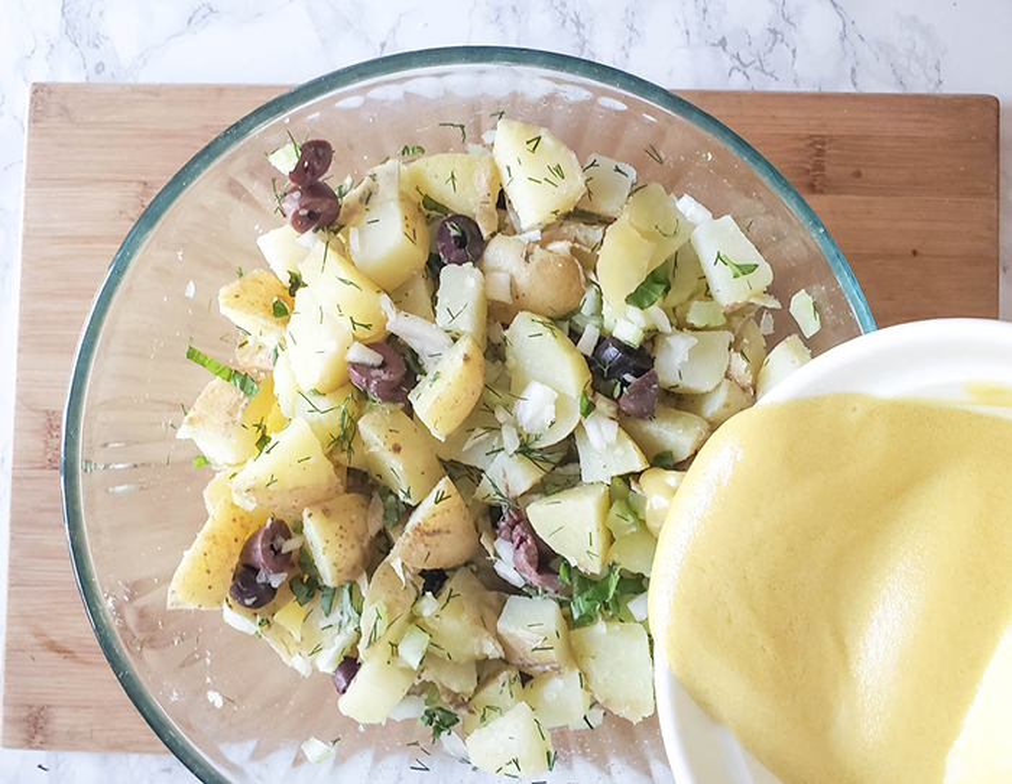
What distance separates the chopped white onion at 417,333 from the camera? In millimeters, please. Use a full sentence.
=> Relative to the camera, the chopped white onion at 417,333 sits at a depth of 451 millimetres.
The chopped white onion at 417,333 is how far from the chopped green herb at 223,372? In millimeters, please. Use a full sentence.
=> The real-world distance between the chopped green herb at 223,372 and the chopped white onion at 417,333 is approximately 72 millimetres.
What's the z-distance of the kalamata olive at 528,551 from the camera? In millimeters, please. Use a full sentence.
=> The scene depth at the kalamata olive at 528,551 is 445 millimetres.
